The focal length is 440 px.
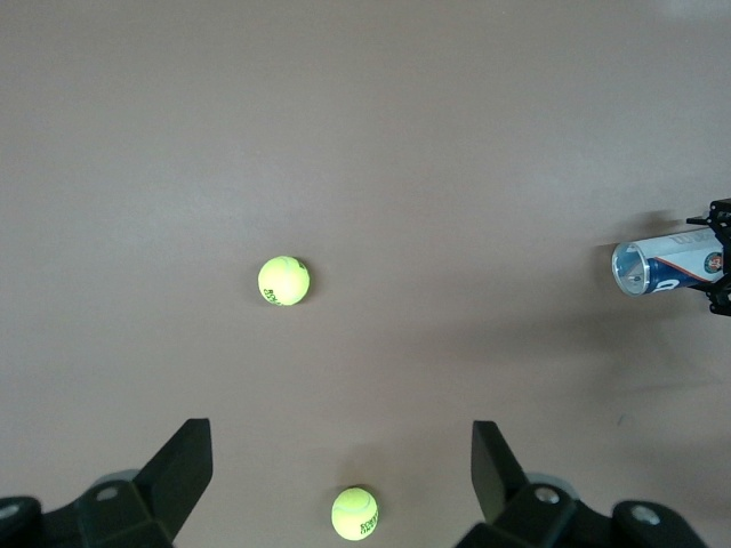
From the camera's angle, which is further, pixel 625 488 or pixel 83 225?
pixel 625 488

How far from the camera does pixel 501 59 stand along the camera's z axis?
615mm

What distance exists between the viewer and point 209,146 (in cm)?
62.2

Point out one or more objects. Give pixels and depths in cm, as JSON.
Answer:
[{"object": "can", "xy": [668, 263], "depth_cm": 55.0}]

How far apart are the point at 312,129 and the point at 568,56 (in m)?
0.37

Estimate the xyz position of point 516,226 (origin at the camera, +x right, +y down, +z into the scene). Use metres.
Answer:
(0.213, -0.076, 0.639)

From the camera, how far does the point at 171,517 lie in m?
0.12

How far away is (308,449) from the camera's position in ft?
2.19

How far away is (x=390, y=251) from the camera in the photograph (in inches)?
25.19

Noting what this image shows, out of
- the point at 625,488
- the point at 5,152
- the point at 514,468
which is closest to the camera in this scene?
the point at 514,468

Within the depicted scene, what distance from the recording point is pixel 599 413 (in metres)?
0.67

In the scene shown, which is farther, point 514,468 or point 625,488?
point 625,488

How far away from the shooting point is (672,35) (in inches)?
24.19

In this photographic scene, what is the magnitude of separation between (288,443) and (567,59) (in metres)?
0.69

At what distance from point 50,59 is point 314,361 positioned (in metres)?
0.56

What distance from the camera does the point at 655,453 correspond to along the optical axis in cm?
67.7

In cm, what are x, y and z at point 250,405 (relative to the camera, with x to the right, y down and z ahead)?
(-17.7, 19.0, 66.1)

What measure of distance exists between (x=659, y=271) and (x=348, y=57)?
1.633ft
